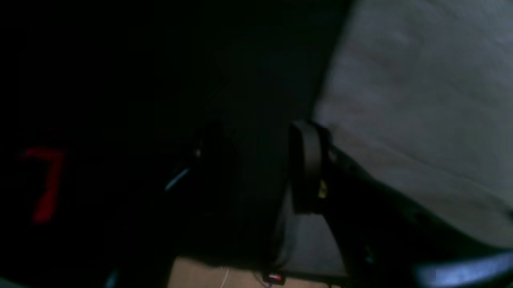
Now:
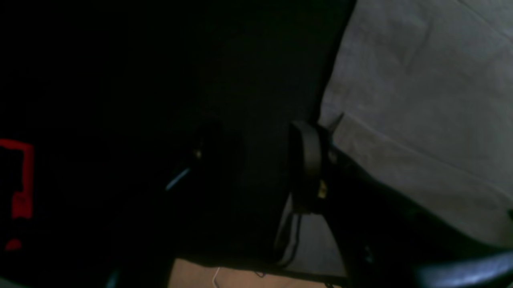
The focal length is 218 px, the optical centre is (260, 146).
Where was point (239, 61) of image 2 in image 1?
[238, 74]
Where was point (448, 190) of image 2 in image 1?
[441, 195]
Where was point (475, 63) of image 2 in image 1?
[465, 72]
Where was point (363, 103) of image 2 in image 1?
[354, 111]
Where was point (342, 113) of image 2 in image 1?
[334, 121]
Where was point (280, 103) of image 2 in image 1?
[275, 112]
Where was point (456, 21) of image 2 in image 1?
[445, 33]
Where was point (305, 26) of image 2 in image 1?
[298, 42]
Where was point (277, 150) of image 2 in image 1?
[273, 155]
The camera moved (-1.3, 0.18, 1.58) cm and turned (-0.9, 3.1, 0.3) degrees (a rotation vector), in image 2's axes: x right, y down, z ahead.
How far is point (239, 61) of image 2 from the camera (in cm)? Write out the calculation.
Match in image 1: (238, 74)
Lens distortion: small
Without the rotation = (238, 74) rotated by (0.9, -3.1, -0.3) degrees = (225, 70)
Parallax in x = 225 − 239 = -14 px
Pixels from centre = 225 − 260 = -35 px
Depth = (focal length × move right − pixels from centre × move ahead) / parallax = (218 × (-1.3) − (-35) × 1.58) / (-14) = (-283.4 − (-55.3)) / (-14) = -228.1 / (-14) = 16.3 cm
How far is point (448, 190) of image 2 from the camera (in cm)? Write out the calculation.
Match in image 1: (441, 195)
Lens distortion: small
Without the rotation = (441, 195) rotated by (0.9, -3.1, -0.3) degrees = (422, 189)
Parallax in x = 422 − 448 = -26 px
Pixels from centre = 422 − 260 = 162 px
Depth = (focal length × move right − pixels from centre × move ahead) / parallax = (218 × (-1.3) − 162 × 1.58) / (-26) = (-283.4 − 255.96) / (-26) = -539.36 / (-26) = 20.7 cm
